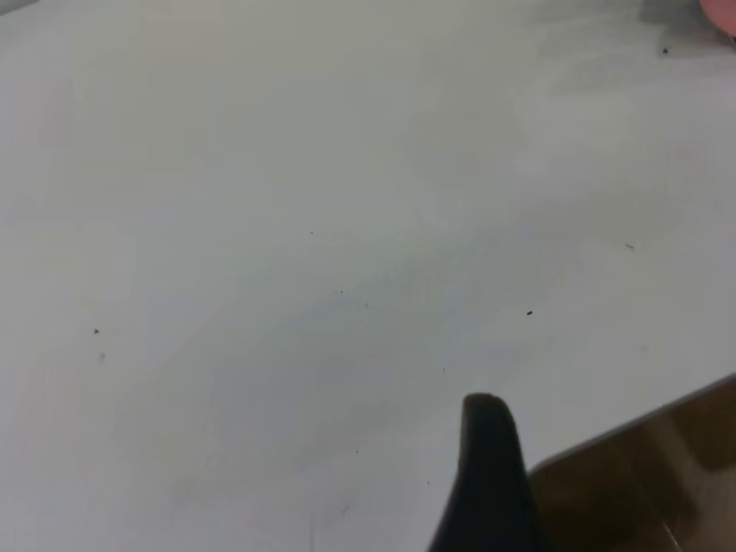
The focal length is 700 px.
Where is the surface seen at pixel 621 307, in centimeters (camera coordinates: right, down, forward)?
(15.8, 1.5, 45.5)

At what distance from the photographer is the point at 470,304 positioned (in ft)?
1.531

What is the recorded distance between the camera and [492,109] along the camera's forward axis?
0.539 metres

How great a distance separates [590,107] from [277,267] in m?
0.261

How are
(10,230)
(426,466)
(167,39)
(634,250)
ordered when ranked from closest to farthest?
(426,466)
(634,250)
(10,230)
(167,39)

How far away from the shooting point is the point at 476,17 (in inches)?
22.99

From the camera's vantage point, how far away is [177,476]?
0.435 metres

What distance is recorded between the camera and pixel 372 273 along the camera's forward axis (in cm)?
48.5

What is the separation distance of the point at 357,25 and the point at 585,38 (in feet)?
0.610

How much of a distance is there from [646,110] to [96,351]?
427mm

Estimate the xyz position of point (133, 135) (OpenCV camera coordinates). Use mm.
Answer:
(-192, -119, 563)

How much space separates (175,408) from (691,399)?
1.061 ft

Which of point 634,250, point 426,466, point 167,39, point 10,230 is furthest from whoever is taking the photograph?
point 167,39

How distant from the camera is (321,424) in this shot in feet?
1.443

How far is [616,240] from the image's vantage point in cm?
47.7

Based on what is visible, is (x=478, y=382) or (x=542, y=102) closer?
(x=478, y=382)

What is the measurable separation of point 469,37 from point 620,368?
0.298 m

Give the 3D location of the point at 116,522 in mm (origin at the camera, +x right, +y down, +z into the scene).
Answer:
(-155, 143, 426)

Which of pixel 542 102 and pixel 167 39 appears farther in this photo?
pixel 167 39

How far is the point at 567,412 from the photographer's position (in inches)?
16.85

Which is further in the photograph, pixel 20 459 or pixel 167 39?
pixel 167 39

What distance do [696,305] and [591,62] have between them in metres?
0.213

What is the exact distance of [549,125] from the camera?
527 mm
